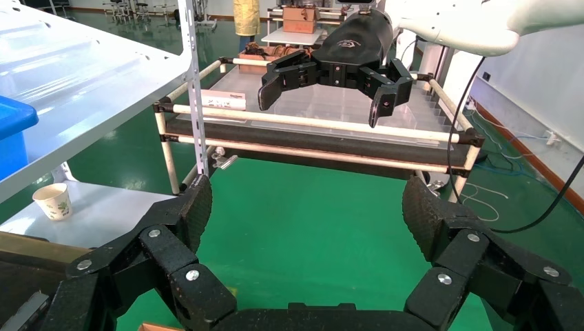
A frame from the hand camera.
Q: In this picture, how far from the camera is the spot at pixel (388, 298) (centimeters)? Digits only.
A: 51.3
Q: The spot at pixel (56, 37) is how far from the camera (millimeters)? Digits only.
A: 617
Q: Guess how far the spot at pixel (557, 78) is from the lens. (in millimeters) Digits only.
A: 2109
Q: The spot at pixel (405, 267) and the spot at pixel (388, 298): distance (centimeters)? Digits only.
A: 8.4
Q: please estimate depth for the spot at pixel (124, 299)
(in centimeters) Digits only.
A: 10.1
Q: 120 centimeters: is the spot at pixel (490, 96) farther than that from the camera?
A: yes
